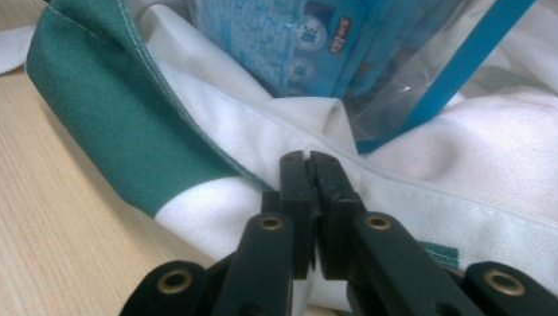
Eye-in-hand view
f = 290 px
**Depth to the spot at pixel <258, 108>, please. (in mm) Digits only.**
157

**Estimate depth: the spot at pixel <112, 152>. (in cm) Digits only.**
13.5

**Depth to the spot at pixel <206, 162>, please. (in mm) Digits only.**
132

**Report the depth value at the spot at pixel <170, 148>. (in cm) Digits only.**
13.3

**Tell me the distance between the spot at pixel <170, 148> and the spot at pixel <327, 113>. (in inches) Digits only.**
3.1

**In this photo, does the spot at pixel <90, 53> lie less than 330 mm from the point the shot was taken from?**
yes

